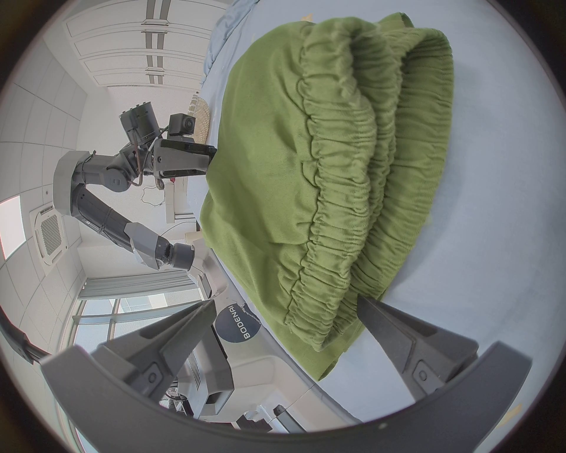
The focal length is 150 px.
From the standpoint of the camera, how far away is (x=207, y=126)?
414 millimetres

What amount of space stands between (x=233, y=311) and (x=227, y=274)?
3.90 inches

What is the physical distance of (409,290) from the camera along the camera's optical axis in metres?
0.067

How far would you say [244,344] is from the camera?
18.9 cm

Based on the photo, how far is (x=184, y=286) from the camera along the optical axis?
10.609 ft

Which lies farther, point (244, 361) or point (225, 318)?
point (225, 318)

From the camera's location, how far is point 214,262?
379mm

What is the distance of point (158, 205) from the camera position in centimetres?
264.8

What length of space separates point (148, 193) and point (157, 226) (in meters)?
0.742

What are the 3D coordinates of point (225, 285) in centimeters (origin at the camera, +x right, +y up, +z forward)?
(-12.2, -12.5, 30.5)

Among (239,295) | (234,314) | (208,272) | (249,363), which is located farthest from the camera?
(208,272)

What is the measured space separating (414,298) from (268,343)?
0.206 m

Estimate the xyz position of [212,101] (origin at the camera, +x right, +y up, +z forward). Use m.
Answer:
(-0.253, 0.455, 0.423)

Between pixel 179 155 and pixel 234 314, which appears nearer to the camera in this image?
pixel 179 155

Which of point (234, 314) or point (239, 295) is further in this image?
point (239, 295)

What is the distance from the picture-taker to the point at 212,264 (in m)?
0.383

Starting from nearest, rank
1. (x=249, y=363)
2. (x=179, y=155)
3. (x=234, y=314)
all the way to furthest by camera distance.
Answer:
(x=179, y=155) < (x=249, y=363) < (x=234, y=314)

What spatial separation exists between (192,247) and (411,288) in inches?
20.88

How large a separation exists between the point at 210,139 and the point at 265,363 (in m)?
0.550

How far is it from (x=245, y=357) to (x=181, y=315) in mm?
178

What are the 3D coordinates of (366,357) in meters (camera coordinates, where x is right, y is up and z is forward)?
(0.064, -0.098, 0.084)

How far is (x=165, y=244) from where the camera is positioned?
38.5cm

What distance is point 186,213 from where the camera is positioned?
10.228ft
